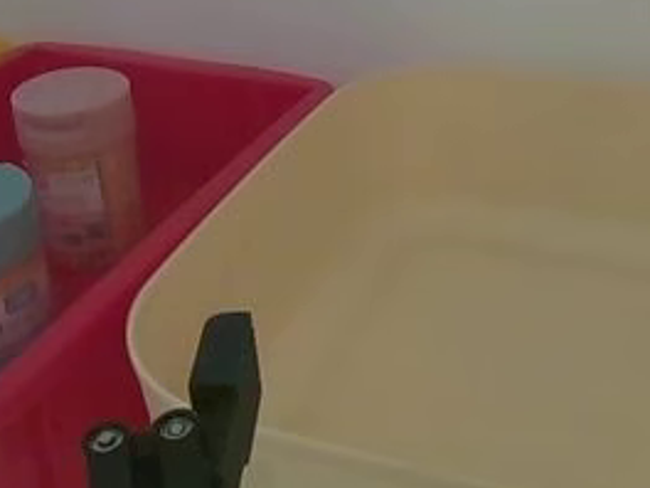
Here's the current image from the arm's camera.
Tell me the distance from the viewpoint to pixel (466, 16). 43.5 centimeters.
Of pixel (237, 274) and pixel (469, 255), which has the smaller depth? Pixel (237, 274).
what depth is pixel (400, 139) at 45.9 centimeters.
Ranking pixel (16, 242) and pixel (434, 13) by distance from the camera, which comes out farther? Pixel (434, 13).
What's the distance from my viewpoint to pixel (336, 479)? 22.0 centimeters.
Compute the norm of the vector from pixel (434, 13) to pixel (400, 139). 6.2 centimeters.
